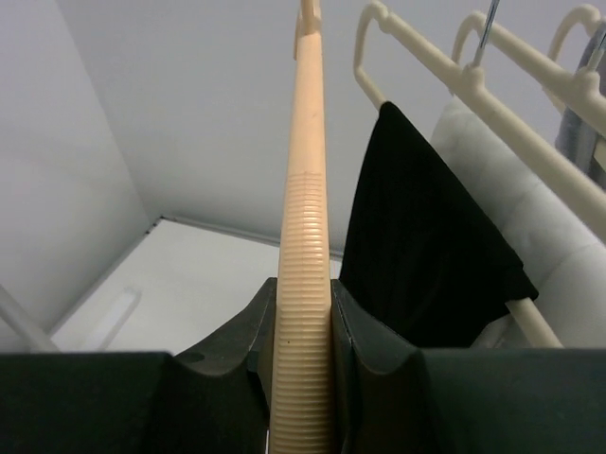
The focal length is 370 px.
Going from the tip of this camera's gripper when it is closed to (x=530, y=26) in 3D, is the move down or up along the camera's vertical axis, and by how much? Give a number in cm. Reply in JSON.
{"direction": "up", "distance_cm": 29.9}

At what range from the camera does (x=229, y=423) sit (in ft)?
0.196

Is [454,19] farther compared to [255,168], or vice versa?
[255,168]

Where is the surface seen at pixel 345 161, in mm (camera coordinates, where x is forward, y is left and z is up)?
(718, -68, 136)

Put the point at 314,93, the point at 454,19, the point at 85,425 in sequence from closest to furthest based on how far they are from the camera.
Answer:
the point at 85,425
the point at 314,93
the point at 454,19

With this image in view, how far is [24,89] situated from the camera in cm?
66.9

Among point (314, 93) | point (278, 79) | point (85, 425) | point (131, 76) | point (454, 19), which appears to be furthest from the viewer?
point (131, 76)

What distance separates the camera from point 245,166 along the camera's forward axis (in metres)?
0.804

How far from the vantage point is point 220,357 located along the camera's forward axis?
73 millimetres

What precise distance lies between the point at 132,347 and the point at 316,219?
0.655 metres

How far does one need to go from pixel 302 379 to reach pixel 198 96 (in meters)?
0.725

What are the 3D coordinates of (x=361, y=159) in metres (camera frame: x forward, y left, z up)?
(0.704, -0.097, 0.137)

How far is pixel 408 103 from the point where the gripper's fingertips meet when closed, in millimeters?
543

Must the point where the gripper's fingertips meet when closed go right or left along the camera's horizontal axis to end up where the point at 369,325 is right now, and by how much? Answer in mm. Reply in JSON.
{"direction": "right", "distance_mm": 18}

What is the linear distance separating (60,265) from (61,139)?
0.872 feet

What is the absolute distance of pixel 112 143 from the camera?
34.10 inches

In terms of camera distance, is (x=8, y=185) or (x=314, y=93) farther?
(x=8, y=185)

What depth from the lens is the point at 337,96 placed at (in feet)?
2.098

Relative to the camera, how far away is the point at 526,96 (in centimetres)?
54.7

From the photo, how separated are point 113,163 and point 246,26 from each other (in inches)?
19.08

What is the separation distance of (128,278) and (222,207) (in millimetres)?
263

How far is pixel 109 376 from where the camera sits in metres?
0.033

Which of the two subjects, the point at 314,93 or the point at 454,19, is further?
the point at 454,19

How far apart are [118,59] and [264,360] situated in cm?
81.9

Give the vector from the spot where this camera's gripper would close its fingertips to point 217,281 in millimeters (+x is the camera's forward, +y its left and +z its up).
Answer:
(628, 190, -82)

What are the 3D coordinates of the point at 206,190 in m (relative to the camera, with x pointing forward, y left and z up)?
(0.887, 0.245, 0.098)

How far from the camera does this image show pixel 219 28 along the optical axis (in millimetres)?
626
